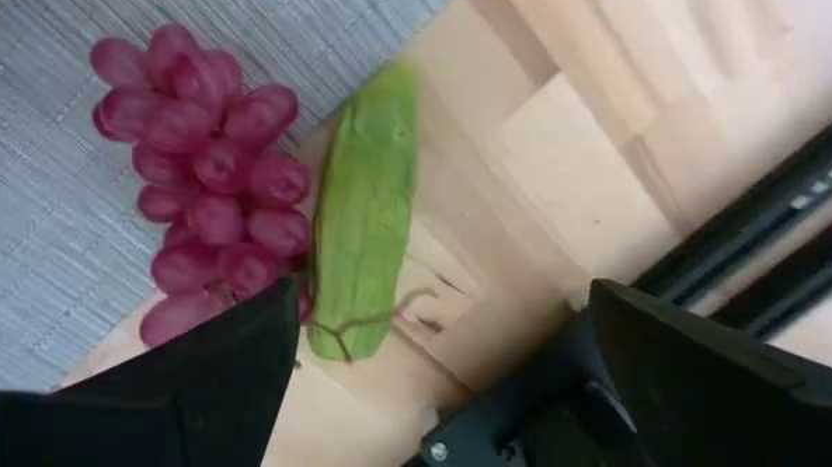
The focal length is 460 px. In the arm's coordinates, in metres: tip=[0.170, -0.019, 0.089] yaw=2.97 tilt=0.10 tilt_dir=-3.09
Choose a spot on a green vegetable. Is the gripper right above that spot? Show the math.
Green vegetable: at (366, 192)
Spot straight below the gripper: (417, 202)
Error right in the image ~ -0.019 m
Error up in the image ~ 0.007 m
Image right, in the arm's axes = (cos(yaw), sin(yaw)) = (cos(2.97), sin(2.97)) = (-0.985, 0.171)
Image up, in the arm's axes = (-sin(yaw), cos(yaw)) = (-0.171, -0.985)
Move = error right * image right + error up * image up = -0.019 * (-0.985, 0.171) + 0.007 * (-0.171, -0.985) = (0.018, -0.010) m
Goal = tip + move = (0.170, -0.019) + (0.018, -0.010) = (0.188, -0.029) m
Length of the move = sqrt(0.018**2 + (-0.010)**2) = 0.021 m
Lined up (within 0.02 m)? 0.021 >= 0.02, so no
